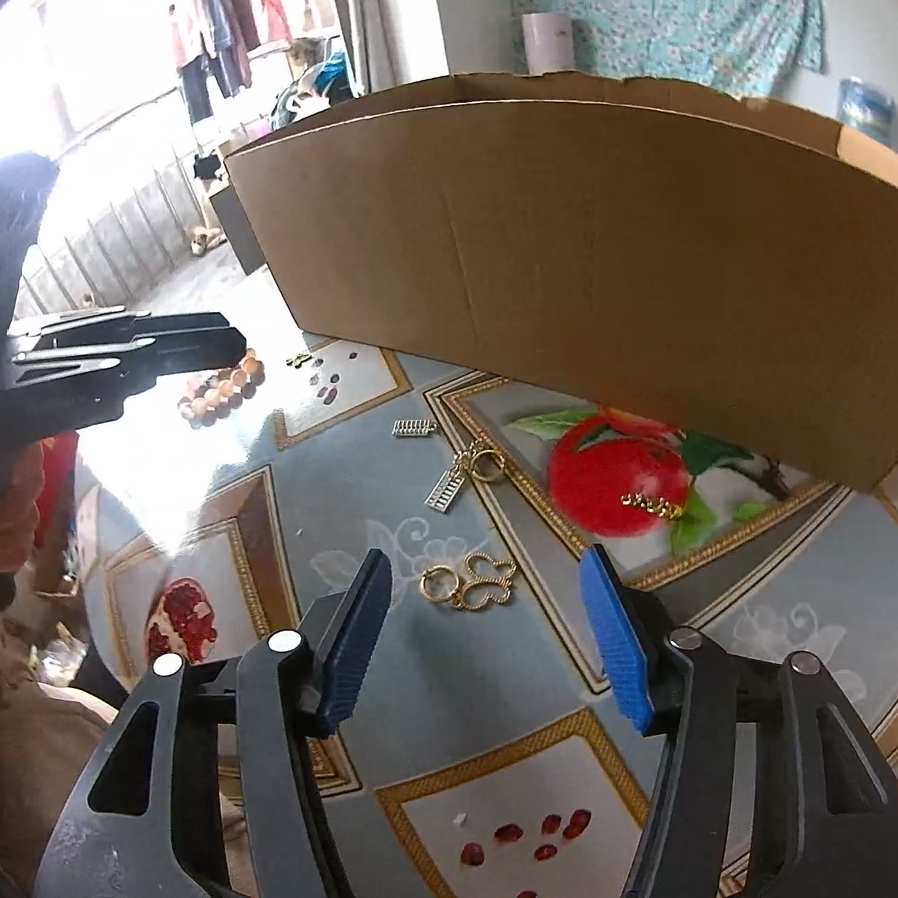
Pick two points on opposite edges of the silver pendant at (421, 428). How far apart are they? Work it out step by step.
Actual size ≈ 1.7 cm
Opposite edges: (391, 429), (438, 428)
Size in the image = √((438 − 391)² + (429 − 428)²) = 47 px
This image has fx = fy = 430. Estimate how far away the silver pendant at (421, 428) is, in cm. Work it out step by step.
Distance = focal length × actual size / size in the image = 430 × 1.7 / 47 = 15.6 cm
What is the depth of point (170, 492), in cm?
14.8
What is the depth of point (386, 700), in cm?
9.6
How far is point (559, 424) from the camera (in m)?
0.14
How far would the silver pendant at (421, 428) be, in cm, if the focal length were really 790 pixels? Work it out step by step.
Distance = focal length × actual size / size in the image = 790 × 1.7 / 47 = 28.6 cm
